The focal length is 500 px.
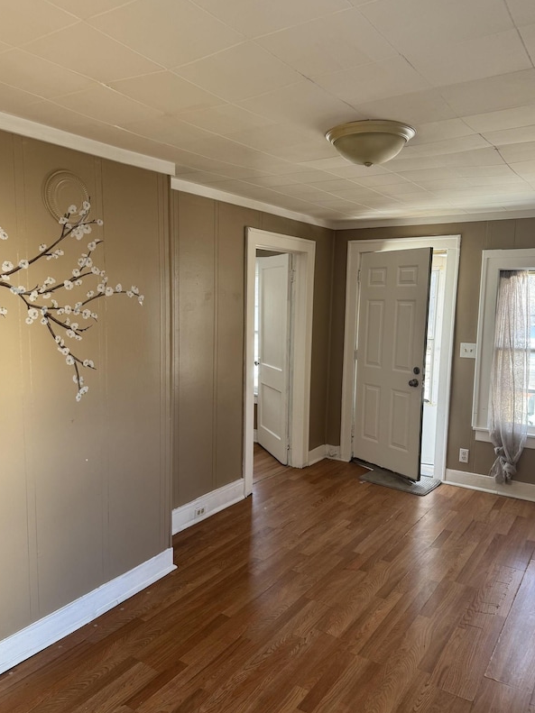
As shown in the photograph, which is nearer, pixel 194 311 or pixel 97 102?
pixel 97 102

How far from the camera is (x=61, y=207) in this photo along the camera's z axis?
2.26 metres

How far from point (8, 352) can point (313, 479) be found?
10.1 ft

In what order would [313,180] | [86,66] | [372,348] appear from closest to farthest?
1. [86,66]
2. [313,180]
3. [372,348]

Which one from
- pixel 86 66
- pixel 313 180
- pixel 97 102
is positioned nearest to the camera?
pixel 86 66

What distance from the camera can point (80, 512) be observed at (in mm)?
2469

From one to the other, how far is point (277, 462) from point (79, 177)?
3388 mm

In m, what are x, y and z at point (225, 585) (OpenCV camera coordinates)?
(-0.24, 1.31, 2.88)

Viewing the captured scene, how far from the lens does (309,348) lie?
4763 mm

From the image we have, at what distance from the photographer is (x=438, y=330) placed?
562 cm

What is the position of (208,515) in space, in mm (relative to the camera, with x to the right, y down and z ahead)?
(-433, 1175, 3727)

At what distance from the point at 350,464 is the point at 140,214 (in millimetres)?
3340

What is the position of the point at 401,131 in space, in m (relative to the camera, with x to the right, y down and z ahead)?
(0.54, -0.91, 2.00)

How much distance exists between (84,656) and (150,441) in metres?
1.04

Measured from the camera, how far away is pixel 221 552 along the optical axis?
127 inches

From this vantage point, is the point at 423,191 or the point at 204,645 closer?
the point at 204,645

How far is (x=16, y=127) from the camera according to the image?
2053 mm

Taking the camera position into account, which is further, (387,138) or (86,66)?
(387,138)

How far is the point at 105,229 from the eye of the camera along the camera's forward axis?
2.46m

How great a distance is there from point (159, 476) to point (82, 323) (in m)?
1.01

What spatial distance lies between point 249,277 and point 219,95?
7.00 feet

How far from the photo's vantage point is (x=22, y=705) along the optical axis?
2022 millimetres

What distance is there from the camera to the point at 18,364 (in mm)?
2152
